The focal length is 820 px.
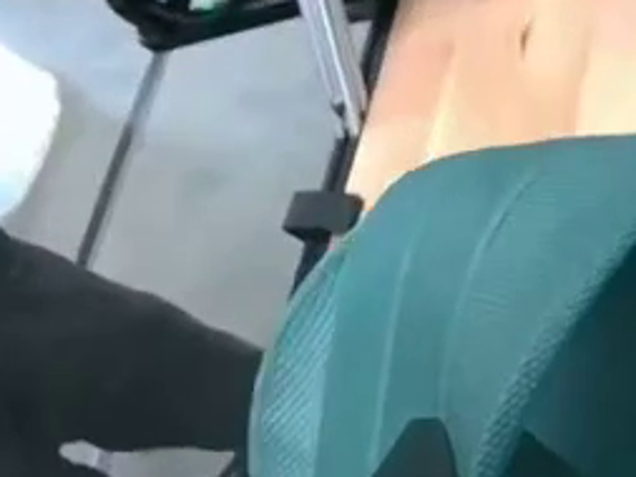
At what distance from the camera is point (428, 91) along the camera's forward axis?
19.91 inches

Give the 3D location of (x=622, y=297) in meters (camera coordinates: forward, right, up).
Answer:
(0.115, 0.045, -0.009)

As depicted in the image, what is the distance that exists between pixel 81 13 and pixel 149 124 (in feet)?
3.150

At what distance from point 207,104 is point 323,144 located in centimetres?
192.3

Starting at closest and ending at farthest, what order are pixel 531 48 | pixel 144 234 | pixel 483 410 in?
pixel 483 410
pixel 531 48
pixel 144 234

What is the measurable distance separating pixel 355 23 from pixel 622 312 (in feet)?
1.563

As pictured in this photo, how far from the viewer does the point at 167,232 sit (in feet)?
7.525

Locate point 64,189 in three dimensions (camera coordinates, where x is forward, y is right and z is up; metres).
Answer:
(2.821, -0.842, 0.157)

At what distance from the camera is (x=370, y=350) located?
132 mm

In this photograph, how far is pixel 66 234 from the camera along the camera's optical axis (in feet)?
8.794

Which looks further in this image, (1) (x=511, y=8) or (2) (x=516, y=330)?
(1) (x=511, y=8)

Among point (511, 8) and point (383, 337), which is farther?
point (511, 8)

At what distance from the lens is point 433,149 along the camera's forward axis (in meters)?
0.483

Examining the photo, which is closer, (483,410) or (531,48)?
(483,410)

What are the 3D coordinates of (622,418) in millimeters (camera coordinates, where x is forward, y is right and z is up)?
(118, 46, -27)

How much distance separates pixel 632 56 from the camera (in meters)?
0.413

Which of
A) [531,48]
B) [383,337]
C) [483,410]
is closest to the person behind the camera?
[483,410]

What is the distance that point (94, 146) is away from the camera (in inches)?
109.91

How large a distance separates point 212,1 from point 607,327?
63.6 cm

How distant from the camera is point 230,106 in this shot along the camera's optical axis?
233.3 centimetres

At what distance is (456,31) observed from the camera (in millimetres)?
512

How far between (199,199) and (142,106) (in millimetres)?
595
